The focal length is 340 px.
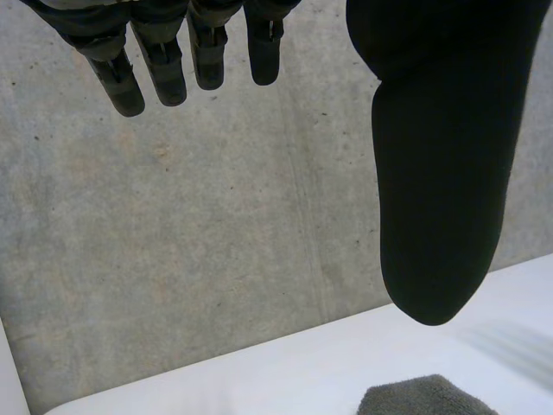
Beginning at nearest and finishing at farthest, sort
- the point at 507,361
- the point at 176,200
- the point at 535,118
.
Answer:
the point at 507,361, the point at 176,200, the point at 535,118

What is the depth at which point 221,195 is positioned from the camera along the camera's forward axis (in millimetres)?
649

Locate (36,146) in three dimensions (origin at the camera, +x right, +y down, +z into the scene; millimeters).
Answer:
(-410, -109, 573)

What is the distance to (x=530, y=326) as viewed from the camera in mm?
562

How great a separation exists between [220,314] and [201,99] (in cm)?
41.2

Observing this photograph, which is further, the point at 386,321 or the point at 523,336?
the point at 386,321

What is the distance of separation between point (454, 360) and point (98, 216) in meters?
0.645

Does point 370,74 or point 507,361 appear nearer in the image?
point 507,361

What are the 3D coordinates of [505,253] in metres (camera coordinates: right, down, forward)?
(0.548, 0.104, 0.809)

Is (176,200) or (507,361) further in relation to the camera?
(176,200)

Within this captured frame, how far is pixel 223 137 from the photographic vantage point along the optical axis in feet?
2.105

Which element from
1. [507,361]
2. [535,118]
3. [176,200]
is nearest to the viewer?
[507,361]

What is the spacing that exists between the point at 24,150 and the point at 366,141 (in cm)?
63.2

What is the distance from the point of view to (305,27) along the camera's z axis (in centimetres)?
66.0

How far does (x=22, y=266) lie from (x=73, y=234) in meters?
0.099

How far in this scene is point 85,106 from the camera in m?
0.584

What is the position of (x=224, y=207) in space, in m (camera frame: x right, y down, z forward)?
(-0.102, -0.005, 0.652)

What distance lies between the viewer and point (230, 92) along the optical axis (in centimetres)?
63.8

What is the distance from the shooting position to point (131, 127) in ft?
1.981

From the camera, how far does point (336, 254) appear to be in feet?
2.334

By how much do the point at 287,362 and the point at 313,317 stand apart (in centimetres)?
12.9

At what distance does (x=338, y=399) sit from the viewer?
0.489 meters

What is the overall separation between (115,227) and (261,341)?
35.9cm
